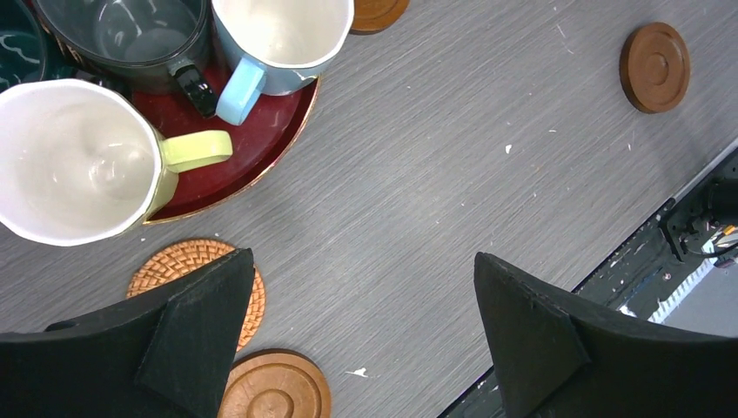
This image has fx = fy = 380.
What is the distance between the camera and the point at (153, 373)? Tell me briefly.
Estimated at 80 millimeters.
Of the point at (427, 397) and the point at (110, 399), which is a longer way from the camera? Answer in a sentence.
The point at (427, 397) is deeper.
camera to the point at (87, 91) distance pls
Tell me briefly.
About 194 millimeters from the camera.
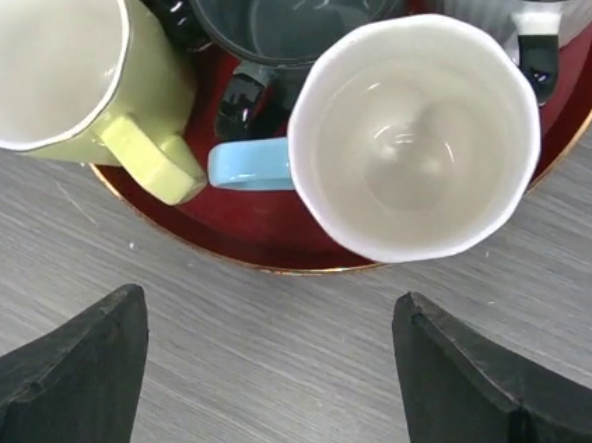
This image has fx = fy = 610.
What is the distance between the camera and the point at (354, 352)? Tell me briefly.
Estimated at 319 millimeters.
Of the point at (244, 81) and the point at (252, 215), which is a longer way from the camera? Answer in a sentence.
The point at (252, 215) is deeper.
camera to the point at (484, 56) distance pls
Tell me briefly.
About 200 millimeters from the camera.
